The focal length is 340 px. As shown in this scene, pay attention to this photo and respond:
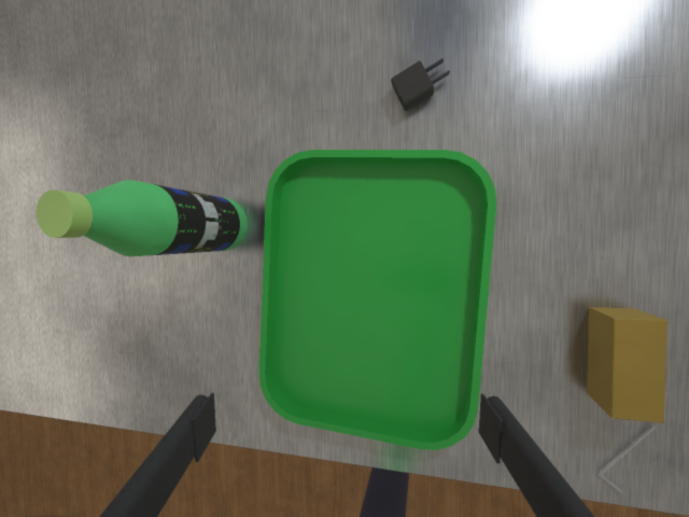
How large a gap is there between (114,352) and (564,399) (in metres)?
0.515

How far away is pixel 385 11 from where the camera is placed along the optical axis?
0.333 meters

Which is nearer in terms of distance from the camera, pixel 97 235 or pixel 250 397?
pixel 97 235

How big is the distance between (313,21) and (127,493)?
1.324 feet

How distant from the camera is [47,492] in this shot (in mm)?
1361

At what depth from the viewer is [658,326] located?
0.256 metres

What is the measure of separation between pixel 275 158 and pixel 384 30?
0.546 feet

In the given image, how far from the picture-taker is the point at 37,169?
1.488 ft

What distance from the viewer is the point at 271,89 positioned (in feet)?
1.201

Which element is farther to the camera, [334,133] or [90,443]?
[90,443]

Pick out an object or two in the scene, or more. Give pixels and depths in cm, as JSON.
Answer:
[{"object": "block", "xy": [627, 363], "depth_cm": 26.2}, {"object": "bottle", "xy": [144, 219], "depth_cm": 25.1}, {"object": "tray", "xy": [377, 292], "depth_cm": 34.8}, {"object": "charger", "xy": [416, 84], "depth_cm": 31.0}, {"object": "hex key", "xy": [620, 456], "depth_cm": 30.3}]

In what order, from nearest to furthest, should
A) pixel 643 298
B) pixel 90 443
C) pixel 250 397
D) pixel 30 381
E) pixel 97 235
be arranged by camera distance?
1. pixel 97 235
2. pixel 643 298
3. pixel 250 397
4. pixel 30 381
5. pixel 90 443

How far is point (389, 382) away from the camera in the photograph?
351mm

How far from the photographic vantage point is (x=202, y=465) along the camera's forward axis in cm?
117.1

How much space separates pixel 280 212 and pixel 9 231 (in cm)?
40.9

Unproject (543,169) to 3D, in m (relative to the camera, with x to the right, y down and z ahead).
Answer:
(0.179, -0.080, 0.307)

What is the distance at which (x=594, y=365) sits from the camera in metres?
0.294

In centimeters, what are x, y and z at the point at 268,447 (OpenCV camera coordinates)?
(-8.8, 21.8, 39.3)
